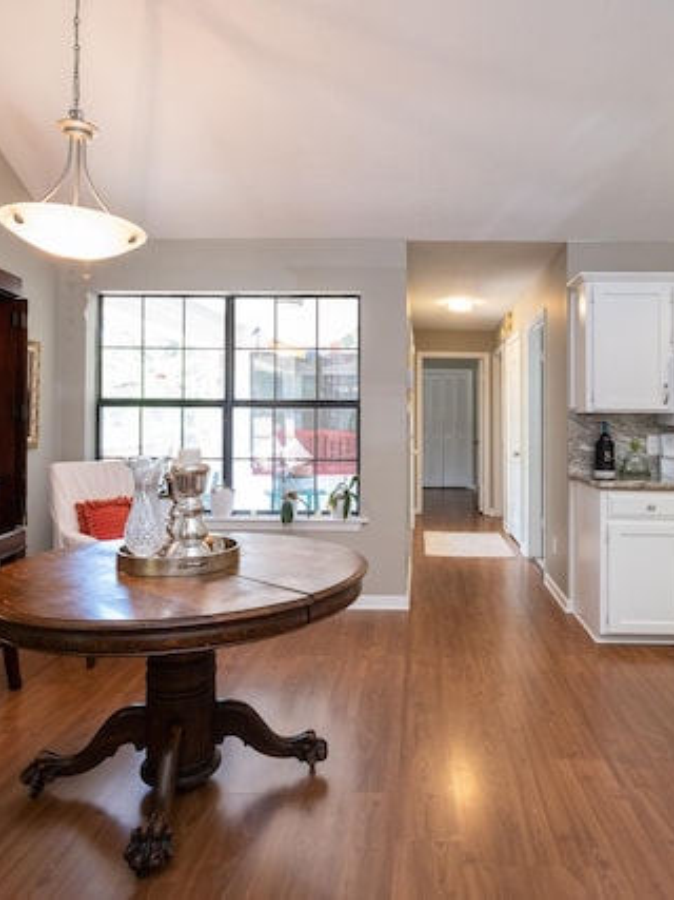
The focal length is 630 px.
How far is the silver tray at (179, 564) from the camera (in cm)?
181.4
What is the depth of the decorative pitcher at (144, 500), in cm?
194.5
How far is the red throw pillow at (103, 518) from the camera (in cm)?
332.4
